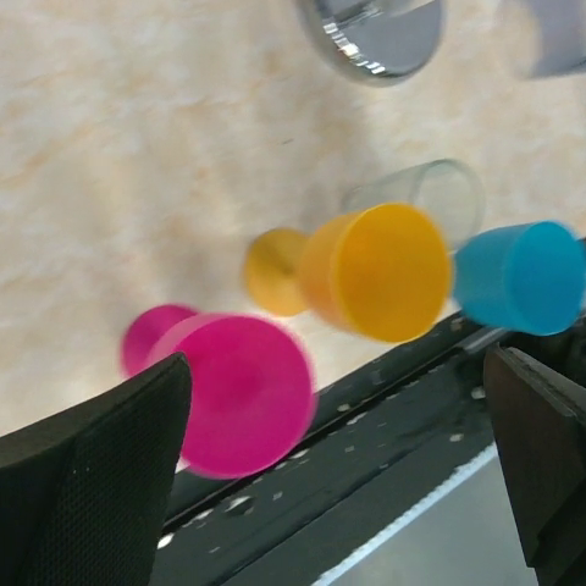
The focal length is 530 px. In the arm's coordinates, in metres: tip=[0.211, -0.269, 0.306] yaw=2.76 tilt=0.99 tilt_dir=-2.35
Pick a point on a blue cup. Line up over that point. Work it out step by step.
Blue cup: pixel (503, 265)
Where the gripper would land: (213, 334)
Offset right in the image ≈ 0.195 m
Offset up in the image ≈ 0.041 m
Image right, in the arm's axes = (cos(yaw), sin(yaw)) = (cos(2.76), sin(2.76)) = (-0.928, 0.372)
Image up, in the arm's axes = (-sin(yaw), cos(yaw)) = (-0.372, -0.928)
Move = offset right * image right + offset up * image up = 0.195 * (-0.928, 0.372) + 0.041 * (-0.372, -0.928) = (-0.196, 0.034) m
Goal = tip + move = (0.211, -0.269) + (-0.196, 0.034) = (0.015, -0.235) m
Distance to move = sqrt((-0.196)^2 + 0.034^2) = 0.199 m
Lined up before moving (within 0.02 m)? 0.199 >= 0.02, so no
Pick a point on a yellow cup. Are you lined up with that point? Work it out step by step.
Yellow cup: pixel (364, 271)
Where the gripper would land: (213, 334)
Offset right in the image ≈ 0.092 m
Offset up in the image ≈ 0.034 m
Image right, in the arm's axes = (cos(yaw), sin(yaw)) = (cos(2.76), sin(2.76)) = (-0.928, 0.372)
Image up, in the arm's axes = (-sin(yaw), cos(yaw)) = (-0.372, -0.928)
Move = offset right * image right + offset up * image up = 0.092 * (-0.928, 0.372) + 0.034 * (-0.372, -0.928) = (-0.098, 0.003) m
Goal = tip + move = (0.211, -0.269) + (-0.098, 0.003) = (0.113, -0.266) m
Distance to move = sqrt((-0.098)^2 + 0.003^2) = 0.098 m
Lined up (within 0.02 m)? 0.098 >= 0.02, so no
